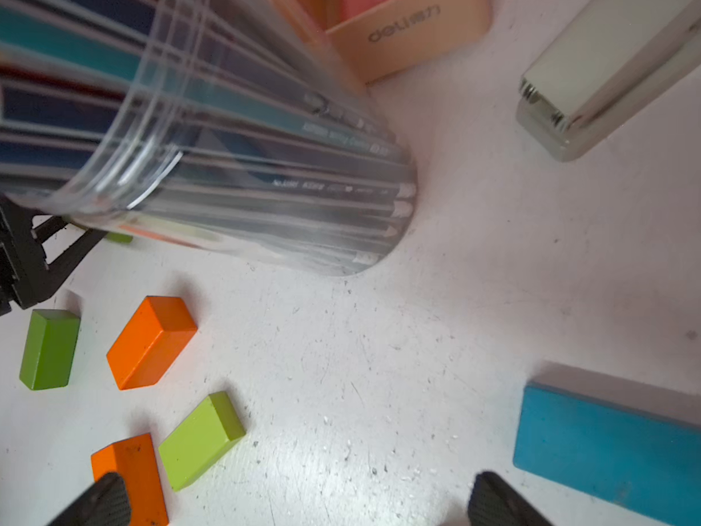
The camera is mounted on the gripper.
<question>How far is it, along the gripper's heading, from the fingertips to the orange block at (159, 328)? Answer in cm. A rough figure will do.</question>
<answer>Approximately 14 centimetres.</answer>
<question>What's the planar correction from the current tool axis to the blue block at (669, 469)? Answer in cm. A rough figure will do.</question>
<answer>The in-plane displacement from the gripper axis to the blue block at (669, 469) amounts to 12 centimetres to the right and 2 centimetres down.</answer>
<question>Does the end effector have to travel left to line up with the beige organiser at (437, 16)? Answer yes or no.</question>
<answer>No.</answer>
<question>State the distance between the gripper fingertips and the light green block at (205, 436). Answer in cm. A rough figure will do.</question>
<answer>16 centimetres, roughly.</answer>
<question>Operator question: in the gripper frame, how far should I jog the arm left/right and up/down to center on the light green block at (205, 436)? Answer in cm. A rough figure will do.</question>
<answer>It's 6 centimetres to the left and 10 centimetres down in the gripper's frame.</answer>
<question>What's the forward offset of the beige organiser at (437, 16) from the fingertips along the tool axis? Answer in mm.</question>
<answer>The beige organiser at (437, 16): 129 millimetres.</answer>
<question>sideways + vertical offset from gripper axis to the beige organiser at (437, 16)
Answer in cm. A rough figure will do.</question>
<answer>Aligning the claw with the beige organiser at (437, 16) in gripper coordinates takes 6 centimetres to the right and 11 centimetres up.</answer>
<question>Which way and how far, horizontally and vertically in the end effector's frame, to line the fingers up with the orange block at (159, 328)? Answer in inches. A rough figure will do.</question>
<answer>To line the gripper up with the orange block at (159, 328) in its own frame, it should move 4 inches to the left and 2 inches down.</answer>
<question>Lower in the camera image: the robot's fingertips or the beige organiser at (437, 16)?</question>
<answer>The robot's fingertips are lower in the camera image.</answer>
